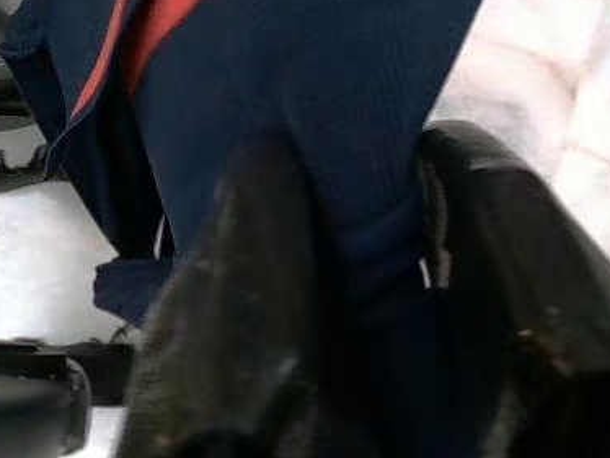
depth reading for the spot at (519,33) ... 919 mm
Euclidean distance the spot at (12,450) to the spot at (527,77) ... 787 mm
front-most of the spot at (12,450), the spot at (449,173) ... the spot at (449,173)
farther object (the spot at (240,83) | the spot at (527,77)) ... the spot at (527,77)
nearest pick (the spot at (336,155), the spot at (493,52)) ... the spot at (336,155)
